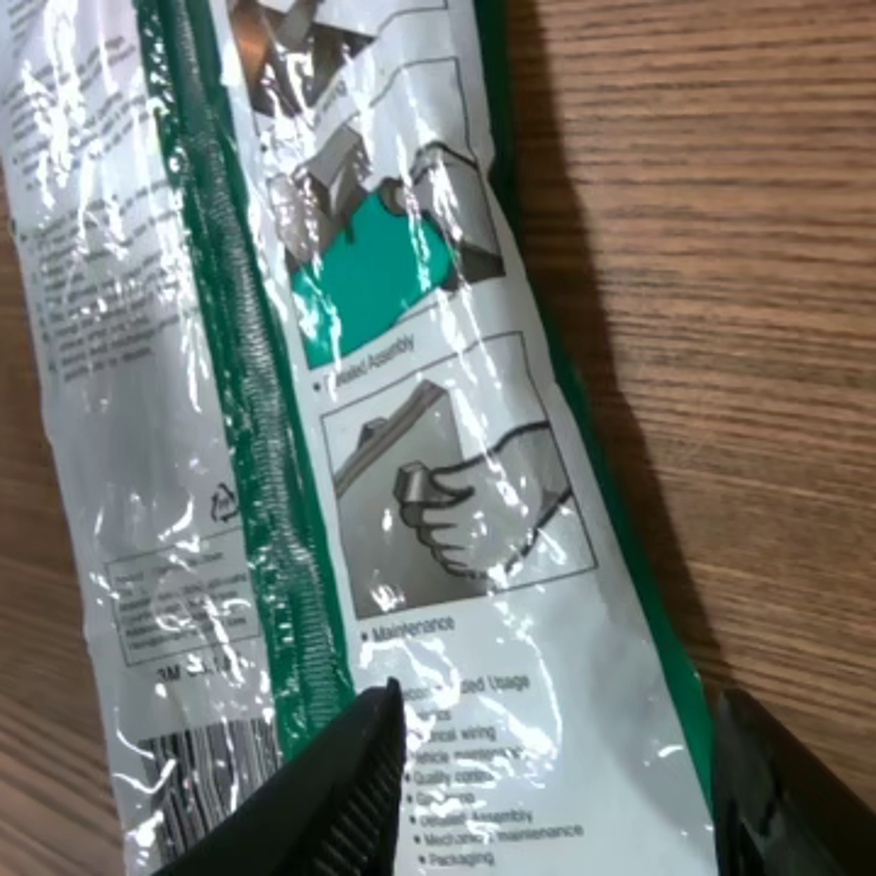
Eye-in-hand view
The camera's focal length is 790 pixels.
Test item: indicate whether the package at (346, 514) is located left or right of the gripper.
Left.

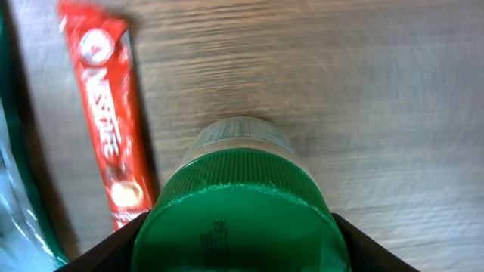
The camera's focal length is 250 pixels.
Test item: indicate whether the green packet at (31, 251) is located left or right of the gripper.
Left.

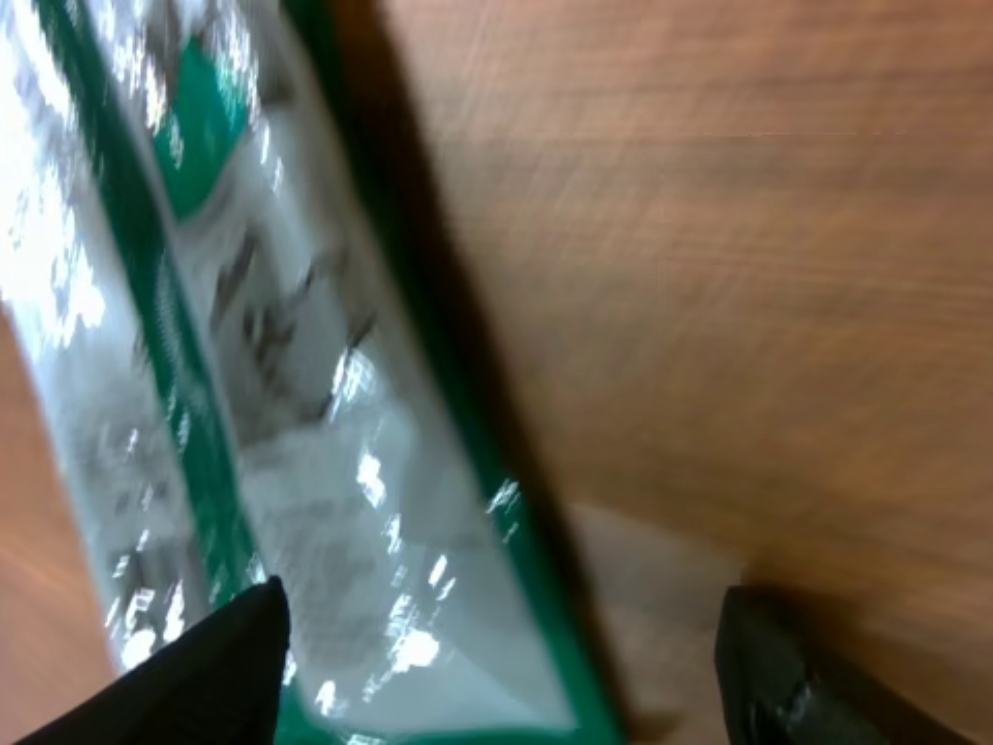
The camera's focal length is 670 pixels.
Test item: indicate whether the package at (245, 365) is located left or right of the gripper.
Left.

